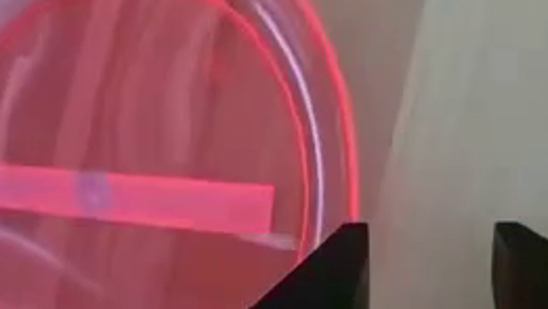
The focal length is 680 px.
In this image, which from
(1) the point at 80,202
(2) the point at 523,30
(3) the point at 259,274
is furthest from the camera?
(1) the point at 80,202

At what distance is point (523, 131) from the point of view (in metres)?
0.142

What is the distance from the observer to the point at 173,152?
0.592 ft

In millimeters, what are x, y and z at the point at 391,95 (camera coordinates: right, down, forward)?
(28, -14, 157)

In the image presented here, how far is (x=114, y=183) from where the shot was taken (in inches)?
7.38

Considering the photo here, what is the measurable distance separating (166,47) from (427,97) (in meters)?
0.073

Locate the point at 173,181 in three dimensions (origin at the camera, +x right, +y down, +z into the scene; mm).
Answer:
(-25, 7, 179)

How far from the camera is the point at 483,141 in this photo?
0.146m

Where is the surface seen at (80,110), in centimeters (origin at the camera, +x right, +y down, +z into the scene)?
(-5.2, -1.2, 19.6)

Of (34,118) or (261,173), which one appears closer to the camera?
(261,173)

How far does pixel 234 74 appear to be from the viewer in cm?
17.6

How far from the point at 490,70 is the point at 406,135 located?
0.079ft

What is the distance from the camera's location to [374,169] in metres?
0.157

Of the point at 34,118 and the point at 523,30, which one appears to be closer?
the point at 523,30

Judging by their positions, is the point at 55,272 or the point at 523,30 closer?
the point at 523,30

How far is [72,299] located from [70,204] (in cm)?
2.5

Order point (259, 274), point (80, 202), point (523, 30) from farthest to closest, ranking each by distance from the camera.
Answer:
point (80, 202) → point (259, 274) → point (523, 30)

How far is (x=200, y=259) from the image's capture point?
0.568ft

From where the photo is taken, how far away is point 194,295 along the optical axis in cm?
17.3

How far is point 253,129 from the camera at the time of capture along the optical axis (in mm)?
172

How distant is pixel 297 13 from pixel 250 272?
6.5 centimetres

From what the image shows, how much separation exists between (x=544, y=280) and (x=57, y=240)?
0.483ft

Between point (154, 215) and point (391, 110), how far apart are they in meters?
0.067
